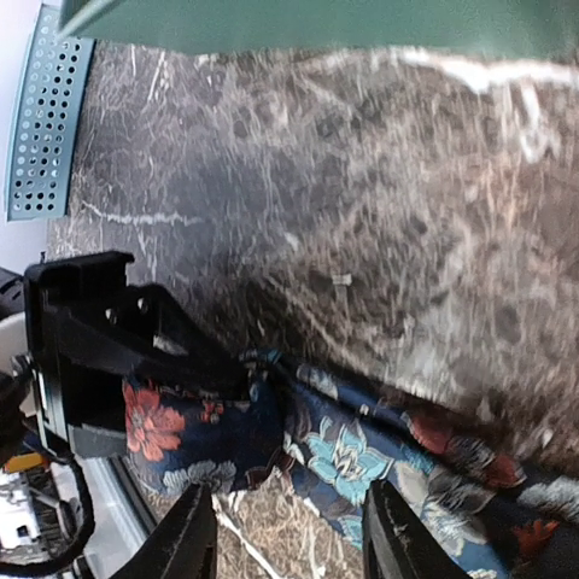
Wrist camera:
> For the floral cloth @ <507, 518>, what's the left/right correction for the gripper (centimeters)? Round it. Number only. Count right as positive.
+6
> Guess how far the floral cloth @ <507, 518> is from the lens. Measure in centimeters. Round it. Number only.
9
